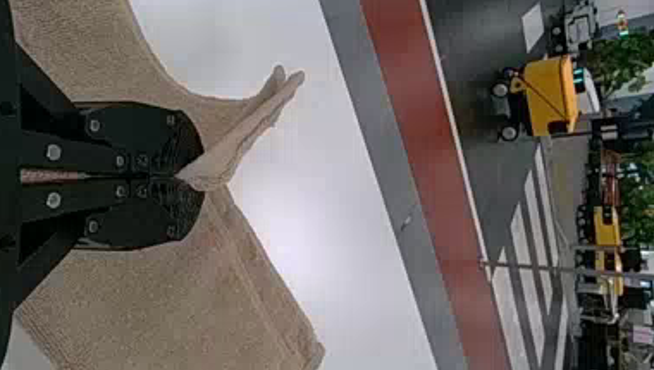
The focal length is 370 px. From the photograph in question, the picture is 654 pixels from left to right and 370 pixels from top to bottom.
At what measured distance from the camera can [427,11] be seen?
291.0cm

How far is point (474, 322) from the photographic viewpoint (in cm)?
326.7

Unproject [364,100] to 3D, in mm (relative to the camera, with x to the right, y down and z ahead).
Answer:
(224, -512, 2248)

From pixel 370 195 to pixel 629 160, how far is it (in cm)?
1323.2

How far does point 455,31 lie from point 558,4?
24.722 ft

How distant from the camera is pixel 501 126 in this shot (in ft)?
14.048

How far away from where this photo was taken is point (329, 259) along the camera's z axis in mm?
469

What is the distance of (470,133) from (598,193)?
8.229m

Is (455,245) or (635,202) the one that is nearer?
(455,245)

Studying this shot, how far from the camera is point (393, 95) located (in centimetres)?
248.6

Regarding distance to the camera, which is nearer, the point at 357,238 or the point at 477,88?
the point at 357,238

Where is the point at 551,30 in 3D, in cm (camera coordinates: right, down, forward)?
(468.9, -323.7, 756.8)

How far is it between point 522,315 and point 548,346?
1.498 meters

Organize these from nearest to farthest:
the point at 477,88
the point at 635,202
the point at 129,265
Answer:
1. the point at 129,265
2. the point at 477,88
3. the point at 635,202

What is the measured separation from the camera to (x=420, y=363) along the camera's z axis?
64.1 centimetres

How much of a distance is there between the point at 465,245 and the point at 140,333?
10.729 ft

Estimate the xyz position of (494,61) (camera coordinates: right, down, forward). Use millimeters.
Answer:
(1952, -1444, 4254)

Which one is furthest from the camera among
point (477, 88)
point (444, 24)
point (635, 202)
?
point (635, 202)

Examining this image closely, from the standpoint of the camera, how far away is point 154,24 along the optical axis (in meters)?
0.306

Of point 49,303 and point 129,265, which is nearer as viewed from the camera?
point 49,303

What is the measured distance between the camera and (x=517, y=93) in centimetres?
385.8

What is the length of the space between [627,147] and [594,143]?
0.831m

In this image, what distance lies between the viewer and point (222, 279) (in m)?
0.340
